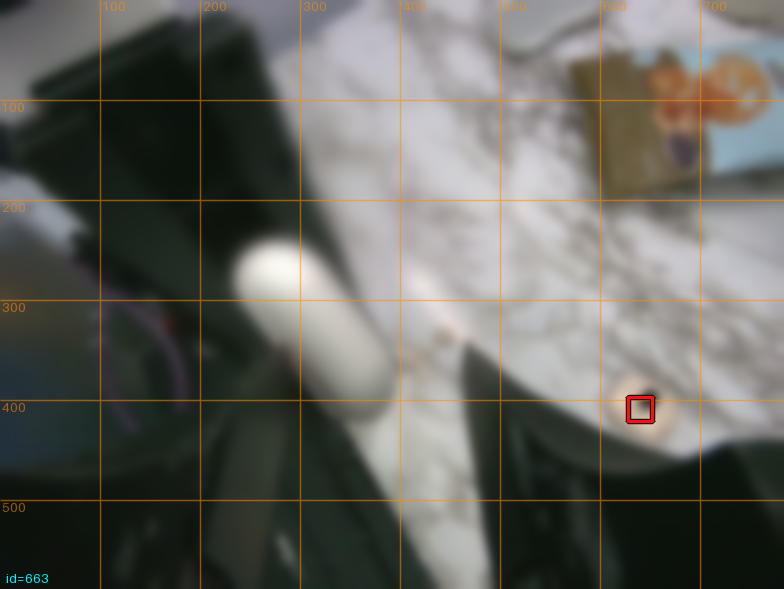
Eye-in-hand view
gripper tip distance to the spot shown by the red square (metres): 0.32
